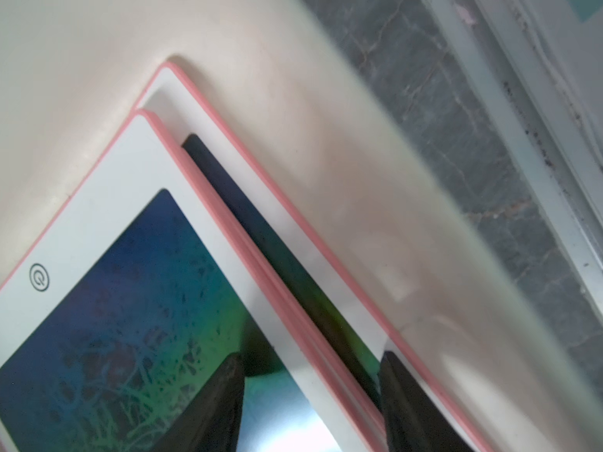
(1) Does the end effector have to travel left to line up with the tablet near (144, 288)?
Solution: Yes
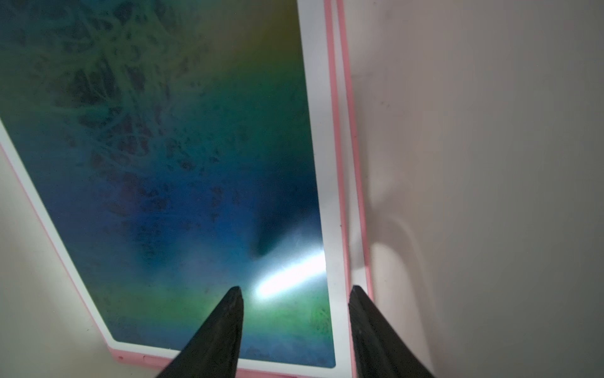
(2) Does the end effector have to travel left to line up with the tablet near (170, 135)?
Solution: Yes
